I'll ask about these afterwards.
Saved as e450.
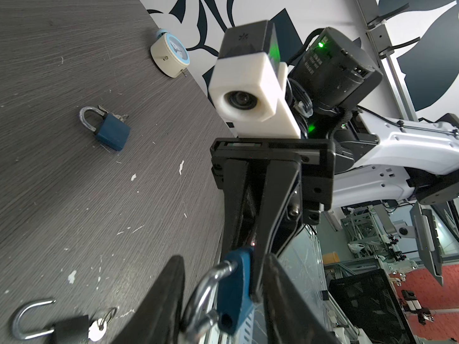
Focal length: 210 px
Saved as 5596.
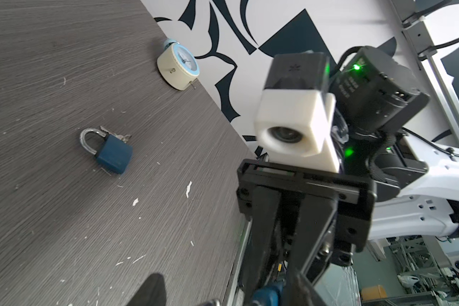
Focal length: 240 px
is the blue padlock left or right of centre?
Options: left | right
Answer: left
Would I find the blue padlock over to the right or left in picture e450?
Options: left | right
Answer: left
